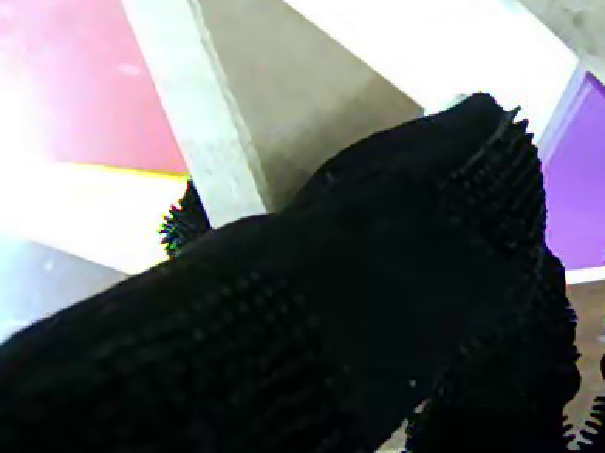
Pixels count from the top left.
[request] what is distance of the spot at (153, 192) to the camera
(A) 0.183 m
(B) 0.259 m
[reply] (A) 0.183 m
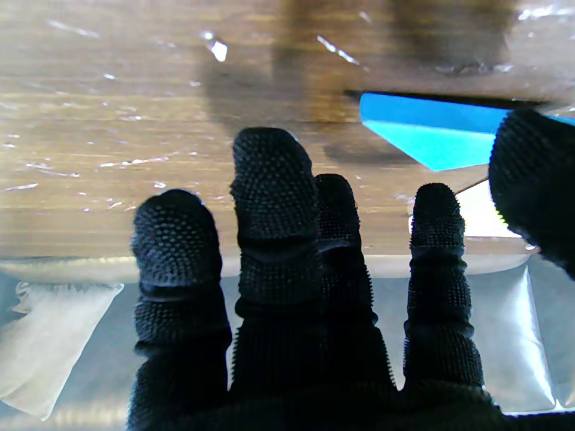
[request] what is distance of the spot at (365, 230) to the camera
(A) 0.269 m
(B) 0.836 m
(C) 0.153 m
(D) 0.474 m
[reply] (A) 0.269 m
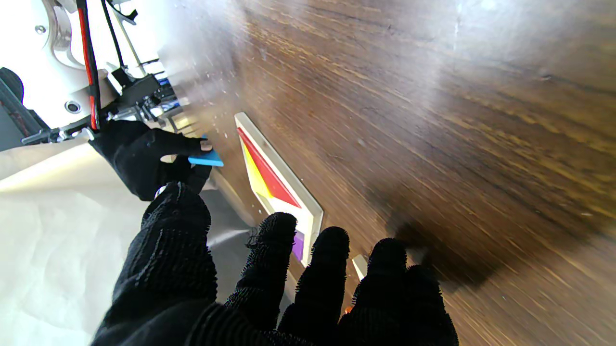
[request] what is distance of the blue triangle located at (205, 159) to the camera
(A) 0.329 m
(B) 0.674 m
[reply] (A) 0.329 m
